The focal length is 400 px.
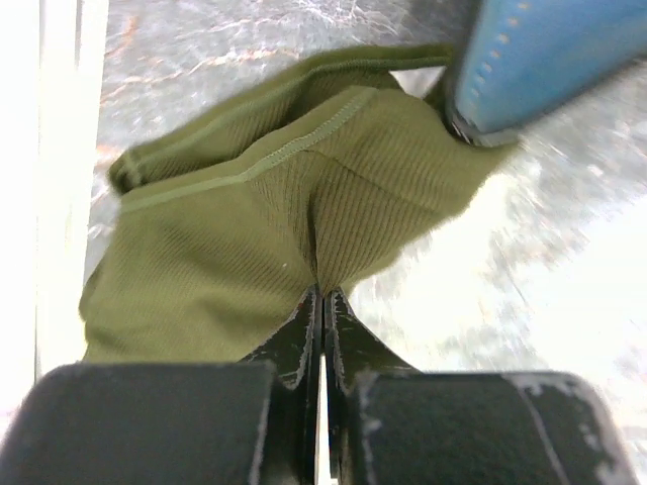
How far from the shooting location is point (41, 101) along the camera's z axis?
0.173m

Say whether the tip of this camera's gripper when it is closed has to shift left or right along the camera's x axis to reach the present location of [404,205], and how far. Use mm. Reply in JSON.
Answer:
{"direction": "right", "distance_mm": 30}

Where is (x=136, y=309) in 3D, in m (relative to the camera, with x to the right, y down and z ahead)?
(-0.093, 0.032, 0.190)

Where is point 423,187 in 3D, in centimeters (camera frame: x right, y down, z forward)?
(3.4, -2.1, 14.5)

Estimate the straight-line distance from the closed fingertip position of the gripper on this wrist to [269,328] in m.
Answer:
0.045

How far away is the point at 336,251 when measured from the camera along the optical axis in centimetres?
14.9

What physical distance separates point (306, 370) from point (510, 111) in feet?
0.341

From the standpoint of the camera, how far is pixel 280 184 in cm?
15.8

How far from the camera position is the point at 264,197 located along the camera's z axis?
0.163 metres

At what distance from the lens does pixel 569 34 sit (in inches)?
4.82

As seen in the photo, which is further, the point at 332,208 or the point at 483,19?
the point at 332,208

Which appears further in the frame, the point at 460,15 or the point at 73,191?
the point at 73,191

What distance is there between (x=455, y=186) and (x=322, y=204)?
50 millimetres

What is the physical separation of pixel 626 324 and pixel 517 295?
59 mm

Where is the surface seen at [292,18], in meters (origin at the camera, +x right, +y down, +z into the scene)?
(-0.014, -0.088, 0.153)

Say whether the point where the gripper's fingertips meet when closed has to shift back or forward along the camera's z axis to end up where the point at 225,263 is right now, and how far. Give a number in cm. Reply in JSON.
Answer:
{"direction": "forward", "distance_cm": 2.8}

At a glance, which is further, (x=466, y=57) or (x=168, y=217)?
(x=168, y=217)

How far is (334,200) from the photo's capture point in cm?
15.1

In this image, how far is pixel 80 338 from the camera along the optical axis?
0.238m

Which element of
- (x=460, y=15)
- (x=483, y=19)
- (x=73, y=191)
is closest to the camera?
(x=483, y=19)

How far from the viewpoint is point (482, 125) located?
0.420ft

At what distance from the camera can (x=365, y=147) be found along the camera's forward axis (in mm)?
145

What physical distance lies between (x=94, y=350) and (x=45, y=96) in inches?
4.92

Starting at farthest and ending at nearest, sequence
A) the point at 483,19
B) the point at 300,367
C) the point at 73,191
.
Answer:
the point at 73,191
the point at 483,19
the point at 300,367

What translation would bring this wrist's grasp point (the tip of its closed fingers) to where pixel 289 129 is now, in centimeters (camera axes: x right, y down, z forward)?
(-1.4, -6.3, 0.4)

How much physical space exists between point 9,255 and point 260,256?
0.481 ft

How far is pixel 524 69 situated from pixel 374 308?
129mm
